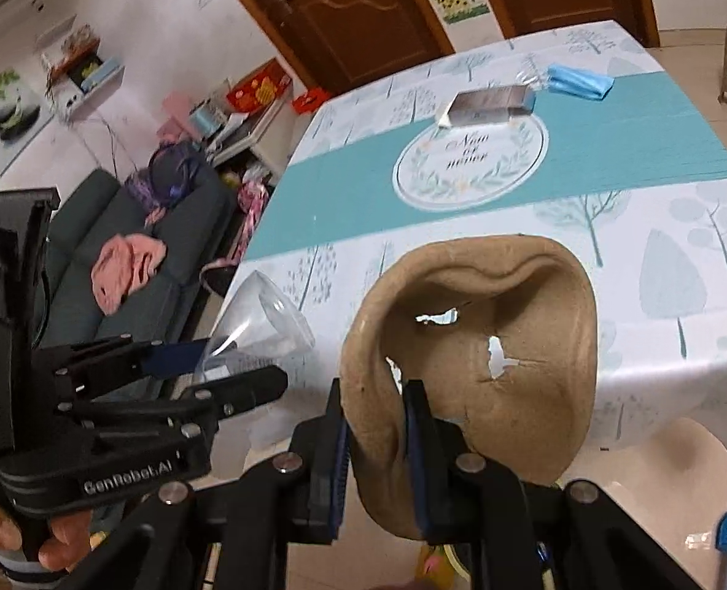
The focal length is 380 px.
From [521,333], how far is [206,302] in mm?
1968

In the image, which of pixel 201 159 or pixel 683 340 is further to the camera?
pixel 201 159

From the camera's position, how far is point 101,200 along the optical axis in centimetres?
178.1

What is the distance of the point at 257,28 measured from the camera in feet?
5.728

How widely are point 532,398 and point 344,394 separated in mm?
74

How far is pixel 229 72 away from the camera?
6.621 ft

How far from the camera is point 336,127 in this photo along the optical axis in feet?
2.169

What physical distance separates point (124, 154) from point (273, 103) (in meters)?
1.243

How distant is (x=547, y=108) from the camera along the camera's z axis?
0.394 m

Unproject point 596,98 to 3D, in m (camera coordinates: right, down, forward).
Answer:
(0.288, -0.246, 0.355)

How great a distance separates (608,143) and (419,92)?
0.365m

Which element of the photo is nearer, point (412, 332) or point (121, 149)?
point (412, 332)

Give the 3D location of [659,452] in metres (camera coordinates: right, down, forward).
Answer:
(0.662, 0.359, 0.594)

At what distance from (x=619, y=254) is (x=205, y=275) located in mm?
1656

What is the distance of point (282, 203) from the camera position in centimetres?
59.2

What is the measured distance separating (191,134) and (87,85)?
36.20 inches

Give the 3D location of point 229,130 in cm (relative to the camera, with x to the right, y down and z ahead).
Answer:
(-80.9, -98.1, 200.6)

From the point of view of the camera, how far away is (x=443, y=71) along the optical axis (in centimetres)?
59.0

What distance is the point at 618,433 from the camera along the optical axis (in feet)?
0.926

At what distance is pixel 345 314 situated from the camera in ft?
1.254

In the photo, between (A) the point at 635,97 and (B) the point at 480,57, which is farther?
(B) the point at 480,57

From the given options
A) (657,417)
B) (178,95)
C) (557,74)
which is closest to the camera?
(657,417)

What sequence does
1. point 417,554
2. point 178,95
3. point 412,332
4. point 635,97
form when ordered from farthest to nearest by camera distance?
point 178,95 > point 417,554 > point 635,97 > point 412,332
